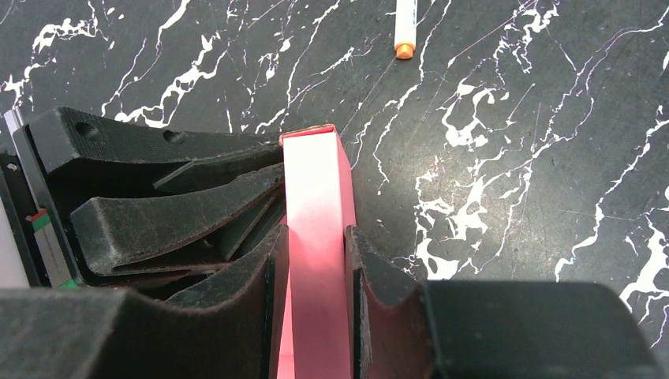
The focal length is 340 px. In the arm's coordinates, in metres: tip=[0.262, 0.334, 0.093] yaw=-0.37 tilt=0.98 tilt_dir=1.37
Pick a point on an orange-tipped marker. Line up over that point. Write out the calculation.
Orange-tipped marker: at (402, 39)
Going straight down, the gripper lands at: (317, 233)
Offset right in the image ≈ 0.037 m
Offset up in the image ≈ 0.117 m
Image right, in the arm's axes = (cos(yaw), sin(yaw)) = (cos(-0.37), sin(-0.37)) = (0.932, -0.362)
Image up, in the arm's axes = (-sin(yaw), cos(yaw)) = (0.362, 0.932)
Move = offset right × image right + offset up × image up = 0.037 × (0.932, -0.362) + 0.117 × (0.362, 0.932) = (0.077, 0.096) m
Goal = tip + move = (0.262, 0.334) + (0.077, 0.096) = (0.339, 0.430) m
Distance to move = √(0.077² + 0.096²) = 0.123 m
Lined up before the move (within 0.02 m)? 0.123 ≥ 0.02, so no
